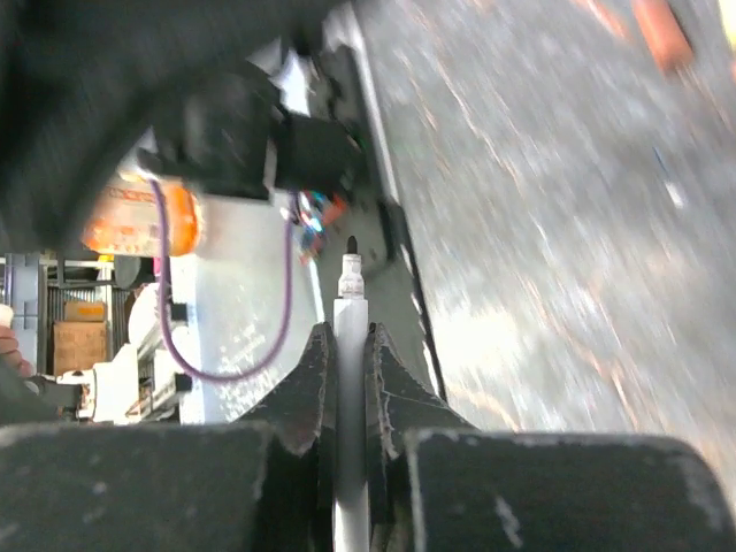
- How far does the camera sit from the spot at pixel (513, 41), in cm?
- 28.2 cm
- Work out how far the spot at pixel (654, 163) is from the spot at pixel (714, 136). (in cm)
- 2.4 cm
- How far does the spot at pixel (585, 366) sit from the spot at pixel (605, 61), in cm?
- 14.5 cm
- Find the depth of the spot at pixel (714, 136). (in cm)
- 19.8 cm
